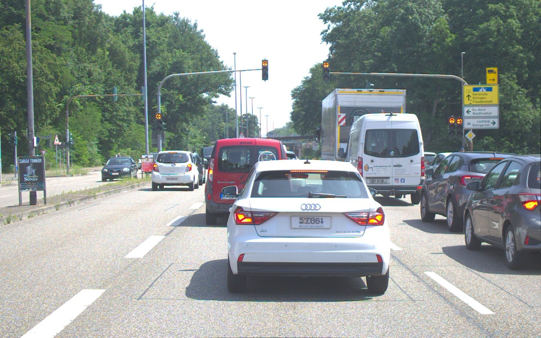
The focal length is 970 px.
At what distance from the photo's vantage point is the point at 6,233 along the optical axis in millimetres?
17160

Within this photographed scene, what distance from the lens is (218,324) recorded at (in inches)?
332

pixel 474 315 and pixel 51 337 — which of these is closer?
pixel 51 337

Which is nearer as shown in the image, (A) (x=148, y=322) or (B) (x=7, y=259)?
(A) (x=148, y=322)

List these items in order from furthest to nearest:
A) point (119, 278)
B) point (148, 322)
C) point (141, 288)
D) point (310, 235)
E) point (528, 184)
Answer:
point (528, 184), point (119, 278), point (141, 288), point (310, 235), point (148, 322)

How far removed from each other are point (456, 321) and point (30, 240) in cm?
922

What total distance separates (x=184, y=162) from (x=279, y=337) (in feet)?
94.5

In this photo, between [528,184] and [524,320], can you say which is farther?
[528,184]

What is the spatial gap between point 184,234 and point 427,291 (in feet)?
24.9

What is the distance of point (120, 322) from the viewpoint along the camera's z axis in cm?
852

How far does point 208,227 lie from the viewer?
19.0 m

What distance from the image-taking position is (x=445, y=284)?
36.3ft

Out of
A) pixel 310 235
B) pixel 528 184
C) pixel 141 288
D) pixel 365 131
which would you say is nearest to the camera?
pixel 310 235

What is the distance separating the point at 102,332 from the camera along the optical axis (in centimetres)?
807

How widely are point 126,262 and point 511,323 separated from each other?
19.7 feet

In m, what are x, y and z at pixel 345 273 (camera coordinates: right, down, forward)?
(0.76, 1.07, 9.64)

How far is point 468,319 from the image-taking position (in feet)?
29.0

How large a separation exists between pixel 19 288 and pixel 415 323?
14.8ft

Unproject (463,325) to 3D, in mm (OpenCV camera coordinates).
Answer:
(1720, 1405, 8533)

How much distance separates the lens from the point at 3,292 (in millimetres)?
10206

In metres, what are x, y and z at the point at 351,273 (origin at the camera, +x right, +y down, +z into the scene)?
(0.82, 1.07, 9.59)

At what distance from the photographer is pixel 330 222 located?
9767mm

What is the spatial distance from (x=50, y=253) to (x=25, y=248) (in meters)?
0.77
